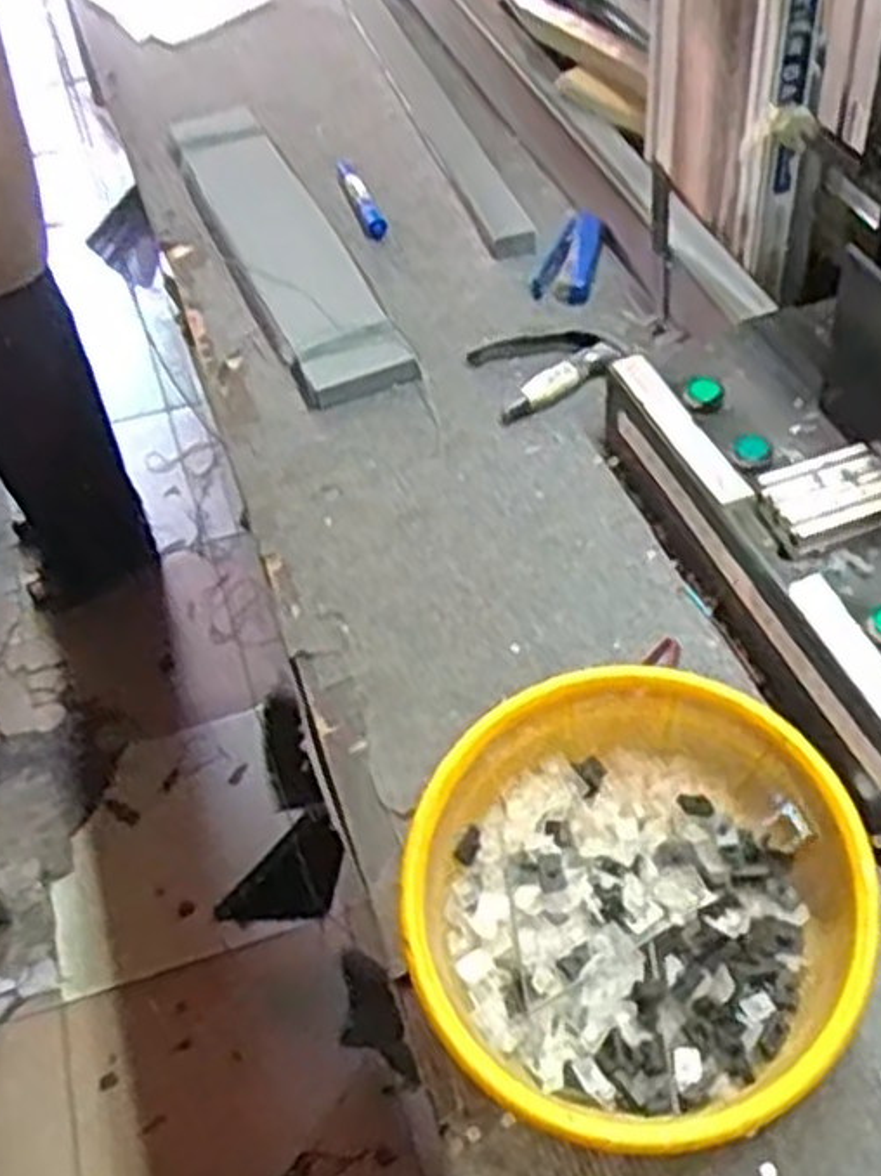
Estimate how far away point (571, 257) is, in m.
1.10
